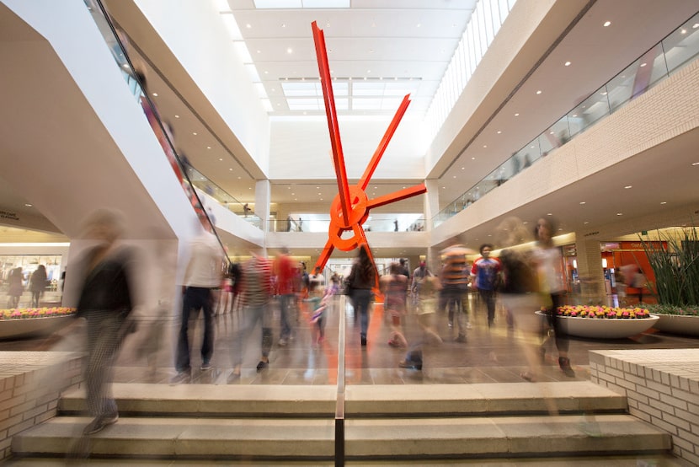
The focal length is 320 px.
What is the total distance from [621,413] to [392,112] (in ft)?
66.7

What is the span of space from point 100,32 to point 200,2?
867 centimetres

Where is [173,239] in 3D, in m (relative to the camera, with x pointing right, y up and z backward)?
(-4.18, -0.15, -7.49)

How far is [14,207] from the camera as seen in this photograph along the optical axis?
10172 mm

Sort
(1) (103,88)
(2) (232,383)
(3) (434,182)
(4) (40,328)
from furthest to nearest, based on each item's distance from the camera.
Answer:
(3) (434,182)
(4) (40,328)
(1) (103,88)
(2) (232,383)

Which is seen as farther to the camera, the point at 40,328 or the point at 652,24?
the point at 652,24

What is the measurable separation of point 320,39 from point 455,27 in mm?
8816

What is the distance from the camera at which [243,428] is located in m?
2.56

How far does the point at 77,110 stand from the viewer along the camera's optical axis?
15.5ft

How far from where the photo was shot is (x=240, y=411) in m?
2.78

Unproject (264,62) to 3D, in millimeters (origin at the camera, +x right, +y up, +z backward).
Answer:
(-4358, 8694, -16141)

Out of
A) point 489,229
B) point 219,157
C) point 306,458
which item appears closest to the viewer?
point 306,458

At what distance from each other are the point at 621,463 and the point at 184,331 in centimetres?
408

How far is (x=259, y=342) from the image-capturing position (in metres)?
5.62

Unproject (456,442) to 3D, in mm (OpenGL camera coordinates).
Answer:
(808, -1582, -2402)

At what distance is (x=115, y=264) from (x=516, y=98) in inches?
499

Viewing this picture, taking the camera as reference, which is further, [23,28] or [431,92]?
[431,92]

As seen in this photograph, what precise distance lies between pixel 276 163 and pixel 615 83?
670 inches

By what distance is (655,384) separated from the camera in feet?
8.35

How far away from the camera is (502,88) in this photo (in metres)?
10.7

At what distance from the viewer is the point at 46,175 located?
5629 mm

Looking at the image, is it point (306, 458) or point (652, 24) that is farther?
point (652, 24)

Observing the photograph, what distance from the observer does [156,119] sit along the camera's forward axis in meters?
6.53
